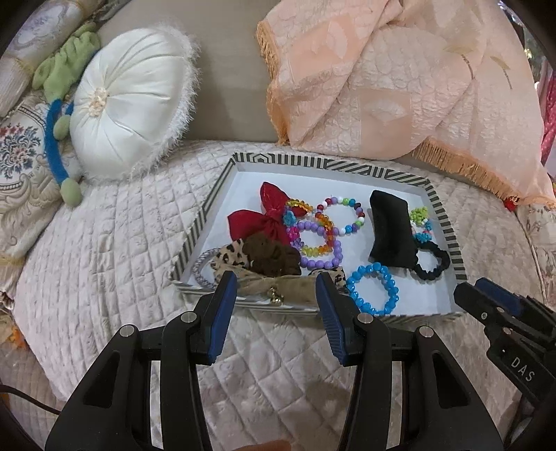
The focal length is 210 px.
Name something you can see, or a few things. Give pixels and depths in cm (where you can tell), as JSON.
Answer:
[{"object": "blue bead bracelet", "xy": [374, 290]}, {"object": "leopard-print bow", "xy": [263, 280], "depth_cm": 20.1}, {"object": "black pouch", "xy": [391, 231], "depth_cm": 22.8}, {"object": "purple bead bracelet", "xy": [321, 243]}, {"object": "peach fringed blanket", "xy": [400, 87], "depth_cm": 27.0}, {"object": "black scrunchie", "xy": [431, 262], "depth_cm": 22.7}]

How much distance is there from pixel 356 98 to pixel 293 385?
433mm

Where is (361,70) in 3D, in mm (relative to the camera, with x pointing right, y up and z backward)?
(154, 279, -284)

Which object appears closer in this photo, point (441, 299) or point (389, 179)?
point (441, 299)

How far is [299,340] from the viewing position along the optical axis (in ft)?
0.61

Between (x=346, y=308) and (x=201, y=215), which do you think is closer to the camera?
(x=346, y=308)

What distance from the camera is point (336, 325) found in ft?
0.25

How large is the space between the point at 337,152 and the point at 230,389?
401 mm

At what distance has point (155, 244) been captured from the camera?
264 millimetres

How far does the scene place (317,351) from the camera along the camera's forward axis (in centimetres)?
17.6

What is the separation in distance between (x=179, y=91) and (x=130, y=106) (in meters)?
0.10

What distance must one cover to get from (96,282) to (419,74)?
2.029 feet

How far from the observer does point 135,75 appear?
26.0 cm

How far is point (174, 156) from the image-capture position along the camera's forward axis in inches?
16.11

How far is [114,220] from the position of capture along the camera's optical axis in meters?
0.29

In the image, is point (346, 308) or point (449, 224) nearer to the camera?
point (346, 308)

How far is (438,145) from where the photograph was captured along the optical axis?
0.986ft

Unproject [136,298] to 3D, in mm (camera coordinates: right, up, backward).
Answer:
(-168, -86, -210)
